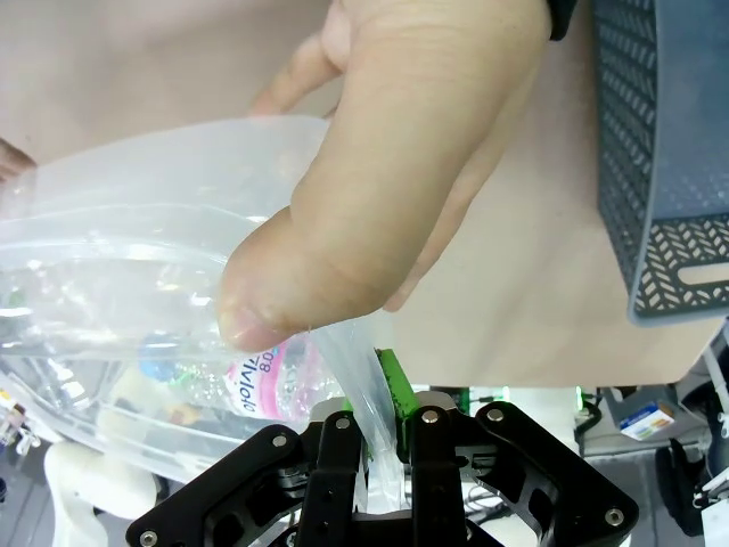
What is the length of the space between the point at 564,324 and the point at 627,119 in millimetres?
279

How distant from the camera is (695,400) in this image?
188.6cm

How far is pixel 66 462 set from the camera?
60.1cm

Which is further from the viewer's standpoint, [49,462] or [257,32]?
[49,462]

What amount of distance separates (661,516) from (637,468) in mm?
425

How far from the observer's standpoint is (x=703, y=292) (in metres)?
0.266

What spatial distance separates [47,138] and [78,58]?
0.120 meters

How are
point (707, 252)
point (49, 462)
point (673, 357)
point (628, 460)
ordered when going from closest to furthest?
1. point (707, 252)
2. point (673, 357)
3. point (49, 462)
4. point (628, 460)

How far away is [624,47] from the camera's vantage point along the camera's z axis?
0.196 meters

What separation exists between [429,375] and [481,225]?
0.827ft

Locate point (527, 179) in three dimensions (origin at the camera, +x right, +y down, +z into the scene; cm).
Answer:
(14.2, -8.9, 33.5)

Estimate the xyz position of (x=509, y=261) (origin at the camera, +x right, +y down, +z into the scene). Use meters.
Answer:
(0.145, -0.021, 0.399)

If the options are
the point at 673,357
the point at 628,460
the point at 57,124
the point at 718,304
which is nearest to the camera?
the point at 718,304

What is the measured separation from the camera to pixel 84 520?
23.51 inches

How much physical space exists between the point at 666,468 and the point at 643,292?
2702 mm

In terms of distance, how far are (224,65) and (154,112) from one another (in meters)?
0.090

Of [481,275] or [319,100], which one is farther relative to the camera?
[481,275]

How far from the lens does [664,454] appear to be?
2070mm

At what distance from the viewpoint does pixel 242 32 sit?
0.278 m

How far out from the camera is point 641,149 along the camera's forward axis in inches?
8.20

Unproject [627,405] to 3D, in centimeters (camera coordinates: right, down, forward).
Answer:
(110.2, 51.7, 145.3)

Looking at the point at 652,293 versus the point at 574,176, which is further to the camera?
the point at 574,176

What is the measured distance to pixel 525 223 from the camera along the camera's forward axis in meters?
0.367
